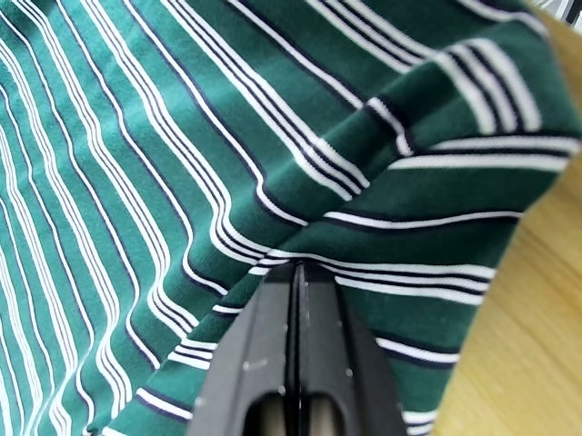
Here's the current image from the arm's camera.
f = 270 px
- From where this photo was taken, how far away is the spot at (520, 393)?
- 4.0 inches.
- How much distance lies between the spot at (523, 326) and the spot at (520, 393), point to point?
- 1.0 inches.
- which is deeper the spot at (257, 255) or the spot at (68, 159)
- The spot at (68, 159).
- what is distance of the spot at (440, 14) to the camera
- 3.7 inches.
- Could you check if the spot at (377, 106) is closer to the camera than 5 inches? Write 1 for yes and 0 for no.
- 1
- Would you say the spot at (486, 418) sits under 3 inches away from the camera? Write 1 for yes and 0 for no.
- 0
